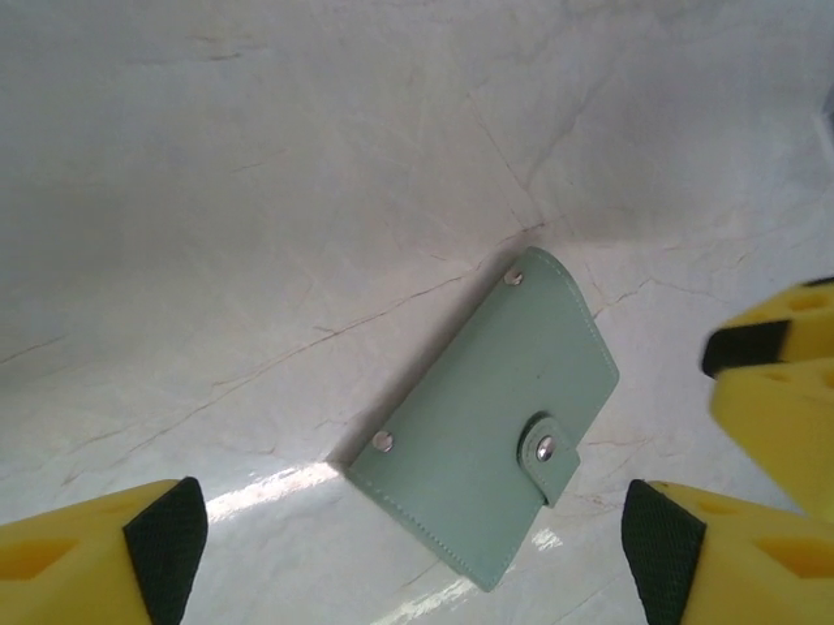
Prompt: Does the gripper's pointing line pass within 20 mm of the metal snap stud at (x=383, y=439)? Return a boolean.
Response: false

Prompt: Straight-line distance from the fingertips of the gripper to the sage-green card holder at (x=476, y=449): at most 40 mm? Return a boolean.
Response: false

